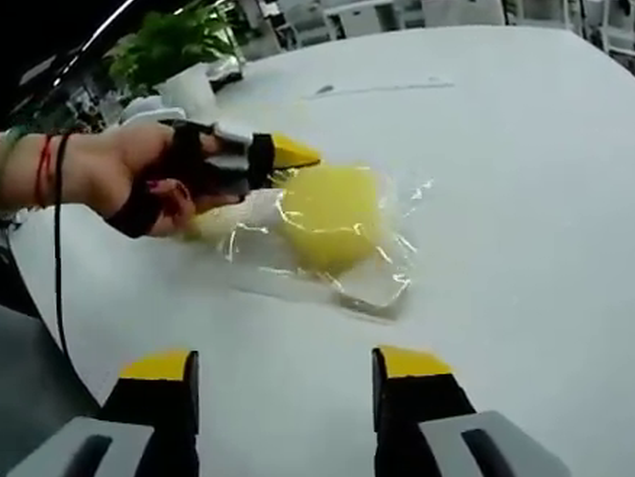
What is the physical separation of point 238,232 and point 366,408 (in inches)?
8.32

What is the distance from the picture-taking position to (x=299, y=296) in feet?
0.740

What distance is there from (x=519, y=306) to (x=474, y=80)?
0.409m

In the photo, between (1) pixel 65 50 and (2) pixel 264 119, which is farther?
(1) pixel 65 50

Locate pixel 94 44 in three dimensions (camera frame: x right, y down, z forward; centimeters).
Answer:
(-417.5, -370.5, 380.2)

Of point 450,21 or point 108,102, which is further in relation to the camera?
point 108,102

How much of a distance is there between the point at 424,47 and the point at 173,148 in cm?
69.3

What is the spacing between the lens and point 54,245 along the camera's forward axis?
0.467 metres

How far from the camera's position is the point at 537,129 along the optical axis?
275 millimetres

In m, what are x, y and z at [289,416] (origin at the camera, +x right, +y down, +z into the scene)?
(-0.014, 0.107, 0.160)

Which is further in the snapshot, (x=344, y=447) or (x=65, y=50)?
(x=65, y=50)

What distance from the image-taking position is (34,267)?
431 mm

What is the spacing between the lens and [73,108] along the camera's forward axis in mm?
4092

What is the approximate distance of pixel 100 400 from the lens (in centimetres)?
18.9

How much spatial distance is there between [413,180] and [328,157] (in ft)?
0.386

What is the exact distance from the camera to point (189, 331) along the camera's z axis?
0.228 meters

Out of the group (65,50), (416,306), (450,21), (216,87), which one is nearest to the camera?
(416,306)

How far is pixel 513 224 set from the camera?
0.678 ft

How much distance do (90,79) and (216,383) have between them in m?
6.574

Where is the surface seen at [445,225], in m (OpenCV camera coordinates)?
(0.103, -0.009, 0.230)

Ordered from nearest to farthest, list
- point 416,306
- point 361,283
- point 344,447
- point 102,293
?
1. point 344,447
2. point 416,306
3. point 361,283
4. point 102,293

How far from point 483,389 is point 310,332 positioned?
118mm

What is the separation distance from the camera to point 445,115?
0.351m
